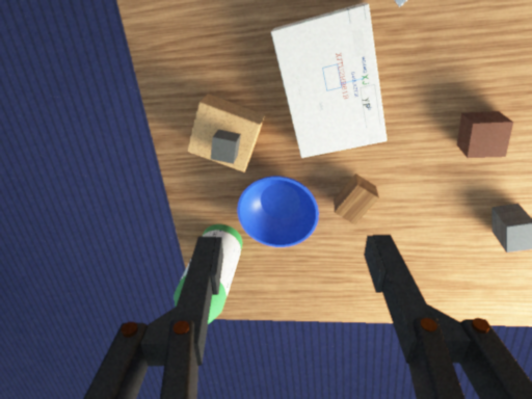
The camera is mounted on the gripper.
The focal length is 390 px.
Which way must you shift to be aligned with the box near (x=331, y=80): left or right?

Right, that's it.

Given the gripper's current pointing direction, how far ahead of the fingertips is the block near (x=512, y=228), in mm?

Roughly 199 mm ahead of the tips.

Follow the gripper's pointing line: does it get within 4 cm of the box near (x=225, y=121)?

no

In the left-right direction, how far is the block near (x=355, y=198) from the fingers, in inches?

Estimate: 3 in to the right.

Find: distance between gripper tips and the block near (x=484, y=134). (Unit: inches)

12 in away.

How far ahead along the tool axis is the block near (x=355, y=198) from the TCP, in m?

Approx. 0.23 m.

